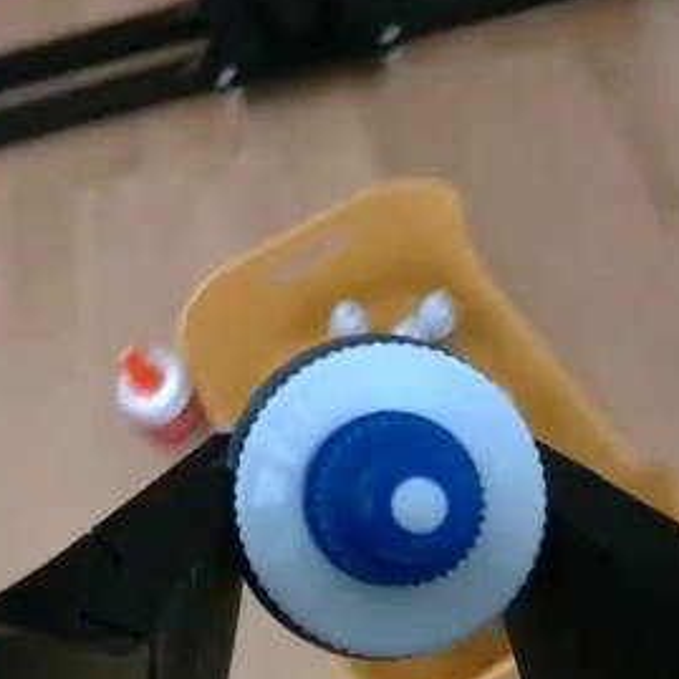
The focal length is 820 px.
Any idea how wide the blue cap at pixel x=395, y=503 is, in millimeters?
Just about 16 millimeters.
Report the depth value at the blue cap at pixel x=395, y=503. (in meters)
0.069 meters from the camera.
